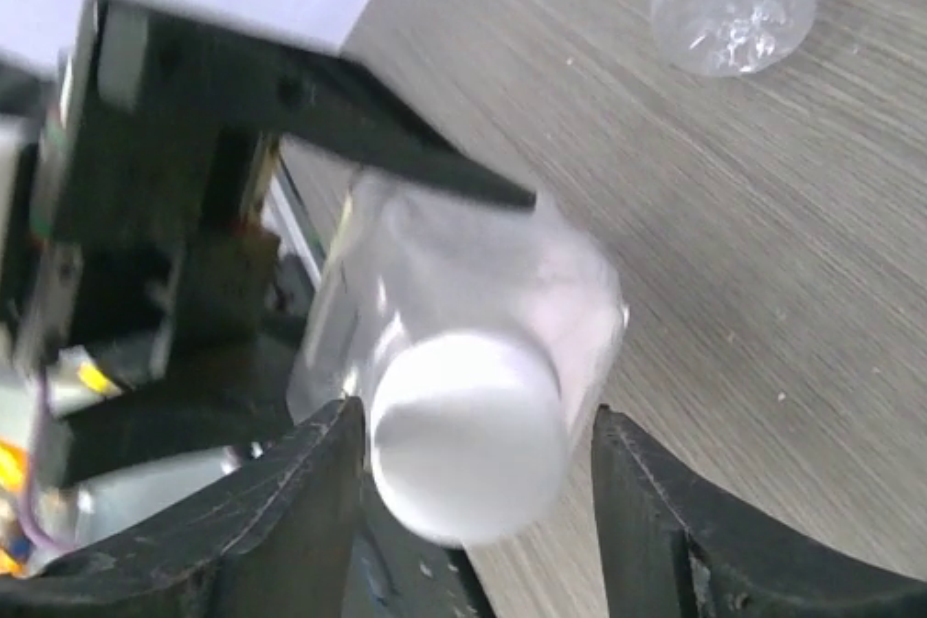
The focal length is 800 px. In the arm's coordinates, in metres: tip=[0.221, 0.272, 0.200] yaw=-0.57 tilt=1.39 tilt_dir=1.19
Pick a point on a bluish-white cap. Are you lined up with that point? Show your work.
Bluish-white cap: at (470, 435)
Spot straight below the gripper: (489, 427)
Error right in the image ≈ -0.004 m
Error up in the image ≈ -0.001 m
Image right, in the arm's axes = (cos(yaw), sin(yaw)) = (cos(-0.57), sin(-0.57)) = (0.842, -0.540)
Image up, in the arm's axes = (-sin(yaw), cos(yaw)) = (0.540, 0.842)
Move = error right × image right + error up × image up = -0.004 × (0.842, -0.540) + (-0.001) × (0.540, 0.842) = (-0.004, 0.001) m
New position = tip + move = (0.221, 0.272) + (-0.004, 0.001) = (0.217, 0.273) m
Length of the move = √((-0.004)² + 0.001²) = 0.004 m
Lined up (within 0.02 m)? 0.004 < 0.02, so yes
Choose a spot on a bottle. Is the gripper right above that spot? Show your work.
Bottle: at (465, 325)
Spot straight below the gripper: (489, 427)
Error right in the image ≈ -0.011 m
Error up in the image ≈ 0.026 m
Image right, in the arm's axes = (cos(yaw), sin(yaw)) = (cos(-0.57), sin(-0.57)) = (0.842, -0.540)
Image up, in the arm's axes = (-sin(yaw), cos(yaw)) = (0.540, 0.842)
Move = error right × image right + error up × image up = -0.011 × (0.842, -0.540) + 0.026 × (0.540, 0.842) = (0.005, 0.028) m
New position = tip + move = (0.221, 0.272) + (0.005, 0.028) = (0.226, 0.300) m
Length of the move = √(0.005² + 0.028²) = 0.028 m
Lined up (within 0.02 m)? 0.028 ≥ 0.02, so no
